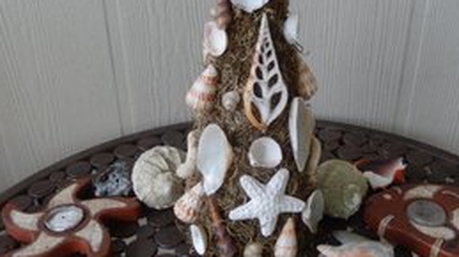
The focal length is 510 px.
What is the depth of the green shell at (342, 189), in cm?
52.3
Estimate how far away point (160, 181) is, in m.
0.56
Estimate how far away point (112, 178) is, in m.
0.60
